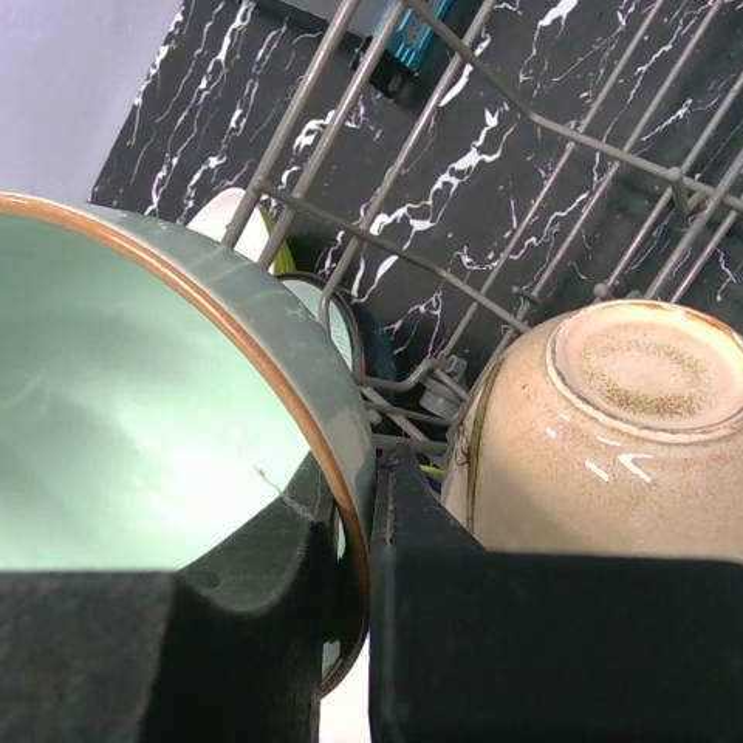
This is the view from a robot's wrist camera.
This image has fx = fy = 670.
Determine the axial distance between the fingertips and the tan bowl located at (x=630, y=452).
Approximately 1.2 centimetres

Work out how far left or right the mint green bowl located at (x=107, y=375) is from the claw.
5.7 centimetres to the left

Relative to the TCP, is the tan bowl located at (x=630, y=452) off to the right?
Yep

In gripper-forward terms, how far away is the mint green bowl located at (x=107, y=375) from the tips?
Approximately 1.6 centimetres

